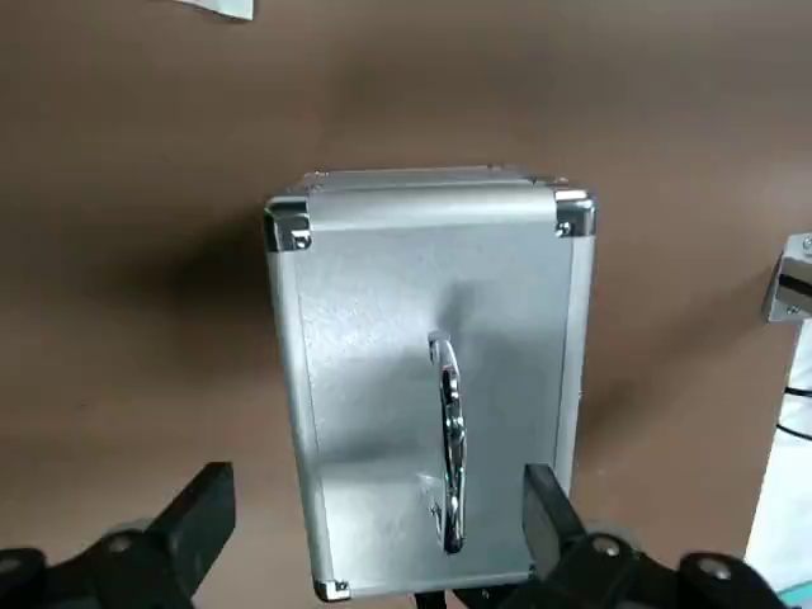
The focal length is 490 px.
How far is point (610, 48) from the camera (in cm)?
34.6
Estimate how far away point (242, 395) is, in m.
0.420
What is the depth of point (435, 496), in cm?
27.2
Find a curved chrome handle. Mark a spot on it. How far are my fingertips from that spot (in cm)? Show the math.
Where the fingertips would meet: at (382, 471), depth ≈ 15.6 cm
Curved chrome handle: at (452, 513), depth ≈ 23.5 cm
Forward = object depth - fingertip depth = 23.5 - 15.6 = 7.9 cm
Right of the fingertips ≈ 2.9 cm
Down from the fingertips ≈ 4.6 cm
Distance = sqrt(forward^2 + right^2 + down^2) = sqrt(7.9^2 + 2.9^2 + 4.6^2) = 9.6 cm
